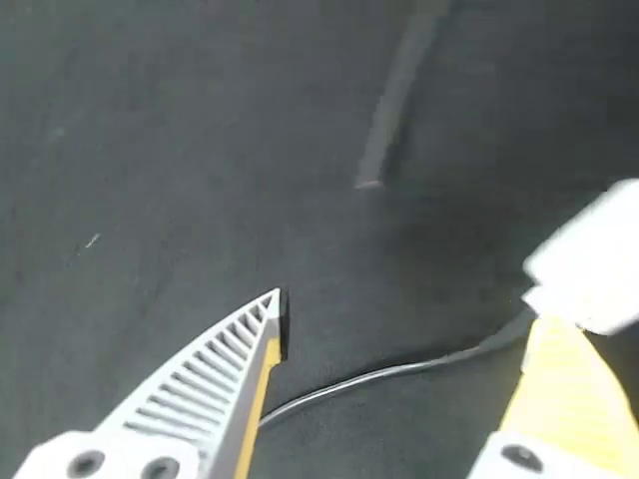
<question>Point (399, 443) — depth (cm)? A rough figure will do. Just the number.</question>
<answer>18</answer>
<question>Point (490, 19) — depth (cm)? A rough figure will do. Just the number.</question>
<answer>17</answer>
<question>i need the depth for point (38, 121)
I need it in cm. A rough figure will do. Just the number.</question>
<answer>20</answer>
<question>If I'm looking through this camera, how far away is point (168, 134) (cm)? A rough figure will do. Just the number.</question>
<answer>19</answer>
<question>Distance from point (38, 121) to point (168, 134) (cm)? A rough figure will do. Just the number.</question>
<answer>6</answer>
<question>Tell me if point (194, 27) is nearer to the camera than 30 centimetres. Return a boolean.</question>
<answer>true</answer>
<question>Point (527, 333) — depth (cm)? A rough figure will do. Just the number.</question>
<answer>17</answer>
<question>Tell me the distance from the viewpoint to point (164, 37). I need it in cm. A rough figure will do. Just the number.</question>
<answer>19</answer>
